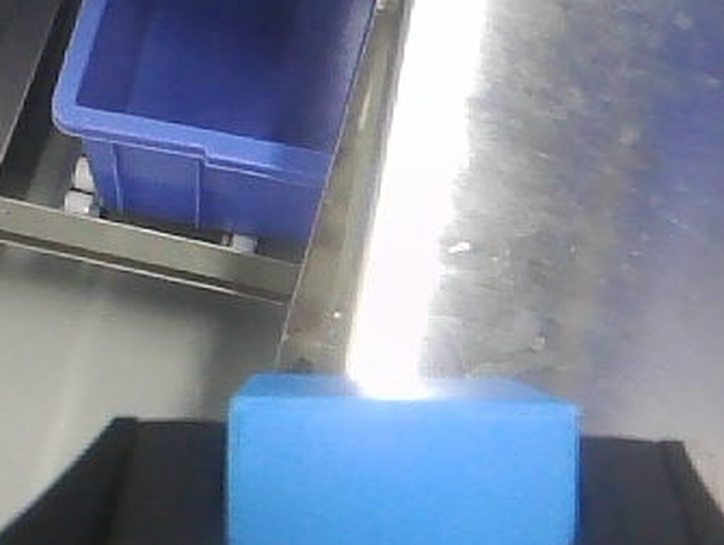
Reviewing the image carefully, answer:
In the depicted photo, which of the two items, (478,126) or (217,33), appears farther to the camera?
(217,33)

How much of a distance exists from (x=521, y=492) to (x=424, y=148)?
8.22 inches

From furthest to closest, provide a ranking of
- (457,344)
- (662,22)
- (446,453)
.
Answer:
(662,22) > (457,344) > (446,453)

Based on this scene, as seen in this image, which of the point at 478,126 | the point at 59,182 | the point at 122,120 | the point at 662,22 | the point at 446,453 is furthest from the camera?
the point at 59,182

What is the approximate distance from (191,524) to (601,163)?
23.7 centimetres

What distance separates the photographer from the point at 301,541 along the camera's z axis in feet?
0.323

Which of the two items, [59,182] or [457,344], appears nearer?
[457,344]

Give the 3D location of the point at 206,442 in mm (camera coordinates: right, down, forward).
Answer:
(-16, 18, 111)

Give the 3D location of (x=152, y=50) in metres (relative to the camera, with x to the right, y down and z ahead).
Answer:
(-0.189, -0.200, 0.976)

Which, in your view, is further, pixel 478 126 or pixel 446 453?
pixel 478 126

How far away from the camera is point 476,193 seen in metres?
0.297

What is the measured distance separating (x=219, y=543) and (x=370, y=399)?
19 mm

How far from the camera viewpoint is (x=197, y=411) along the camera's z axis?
3.543 ft

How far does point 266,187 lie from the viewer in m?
0.822

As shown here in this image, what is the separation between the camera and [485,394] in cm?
10.5

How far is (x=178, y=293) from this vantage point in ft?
3.846

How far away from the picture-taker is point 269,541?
98 millimetres

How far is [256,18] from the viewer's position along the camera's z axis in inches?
40.42

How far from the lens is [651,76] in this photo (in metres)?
0.335

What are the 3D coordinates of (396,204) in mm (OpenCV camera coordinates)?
(9, -18, 289)

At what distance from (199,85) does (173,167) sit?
17.5cm

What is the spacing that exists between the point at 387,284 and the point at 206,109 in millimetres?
710

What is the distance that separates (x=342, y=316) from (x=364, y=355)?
16 millimetres
